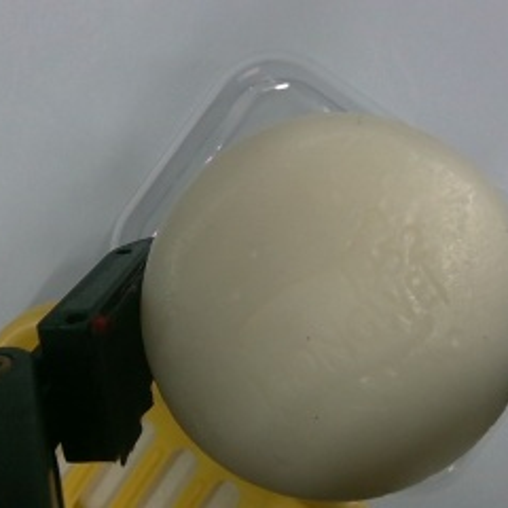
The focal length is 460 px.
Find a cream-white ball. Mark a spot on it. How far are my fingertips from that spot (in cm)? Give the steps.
Where the fingertips would meet: pixel (320, 284), depth ~ 11.4 cm
Cream-white ball: pixel (339, 297), depth ~ 6.8 cm
Forward = object depth - fingertip depth = 6.8 - 11.4 = -4.6 cm
Right of the fingertips ~ -0.1 cm
Down from the fingertips ~ -0.1 cm
Straight-line distance = sqrt(forward**2 + right**2 + down**2) = sqrt((-4.6)**2 + (-0.1)**2 + (-0.1)**2) = 4.6 cm
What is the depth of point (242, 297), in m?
0.07
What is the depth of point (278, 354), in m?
0.07
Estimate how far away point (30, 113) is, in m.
0.17
